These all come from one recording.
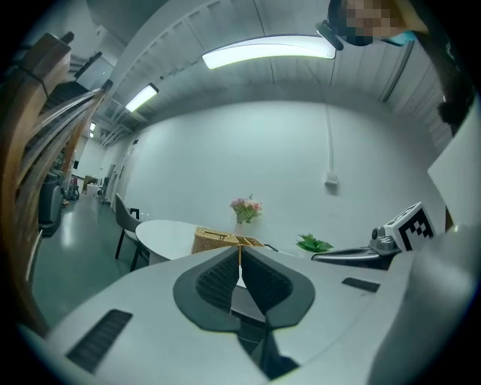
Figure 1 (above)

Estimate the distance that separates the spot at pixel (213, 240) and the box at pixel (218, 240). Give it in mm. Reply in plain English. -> My estimate is 23 millimeters.
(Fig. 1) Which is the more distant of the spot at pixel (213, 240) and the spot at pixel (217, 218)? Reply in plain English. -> The spot at pixel (217, 218) is the more distant one.
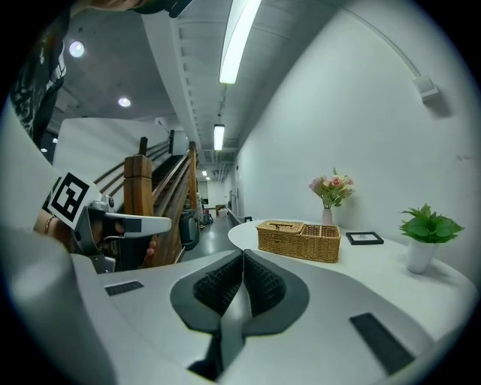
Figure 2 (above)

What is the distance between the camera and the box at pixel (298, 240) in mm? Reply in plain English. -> About 363 millimeters.
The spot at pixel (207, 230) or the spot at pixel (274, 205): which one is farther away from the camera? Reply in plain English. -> The spot at pixel (207, 230) sits farther back.
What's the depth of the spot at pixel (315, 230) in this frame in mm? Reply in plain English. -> Its depth is about 429 millimeters.
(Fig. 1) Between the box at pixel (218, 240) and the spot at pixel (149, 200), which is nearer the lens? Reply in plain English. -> Looks like the box at pixel (218, 240).
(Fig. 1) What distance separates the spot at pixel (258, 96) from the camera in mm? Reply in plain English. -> 1169 millimeters.
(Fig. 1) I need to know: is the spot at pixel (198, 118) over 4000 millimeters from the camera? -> no
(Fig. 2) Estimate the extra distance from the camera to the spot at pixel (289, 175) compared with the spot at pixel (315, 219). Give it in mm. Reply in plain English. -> Estimated 300 millimeters.
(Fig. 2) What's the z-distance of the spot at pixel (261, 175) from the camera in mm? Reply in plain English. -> It's 1791 millimeters away.
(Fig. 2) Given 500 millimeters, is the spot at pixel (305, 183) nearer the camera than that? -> no
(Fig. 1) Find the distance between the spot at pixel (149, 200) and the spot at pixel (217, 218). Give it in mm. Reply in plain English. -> Roughly 1214 millimeters.
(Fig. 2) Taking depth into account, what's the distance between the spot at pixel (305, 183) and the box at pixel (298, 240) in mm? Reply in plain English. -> Looks like 649 millimeters.
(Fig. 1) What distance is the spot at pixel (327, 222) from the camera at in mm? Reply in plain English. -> It's about 705 millimeters away.
